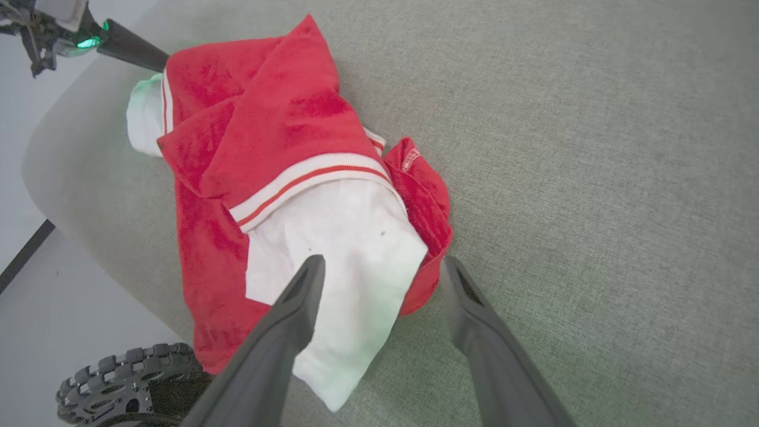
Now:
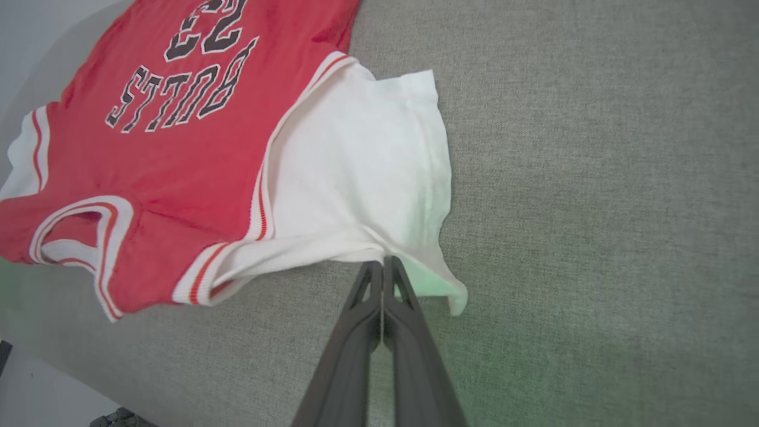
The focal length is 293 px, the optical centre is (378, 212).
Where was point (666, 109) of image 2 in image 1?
out of view
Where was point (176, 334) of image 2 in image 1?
hidden
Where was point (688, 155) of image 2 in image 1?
out of view
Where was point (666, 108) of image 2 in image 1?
out of view
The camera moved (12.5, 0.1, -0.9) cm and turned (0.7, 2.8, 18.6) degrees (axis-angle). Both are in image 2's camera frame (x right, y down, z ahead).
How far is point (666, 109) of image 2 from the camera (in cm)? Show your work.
Same point in image 1: out of view, so can't triangulate
Depth ≈ 13.7 cm
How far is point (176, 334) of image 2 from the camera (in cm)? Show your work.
Same point in image 1: hidden, so can't triangulate
Depth ≈ 18.6 cm
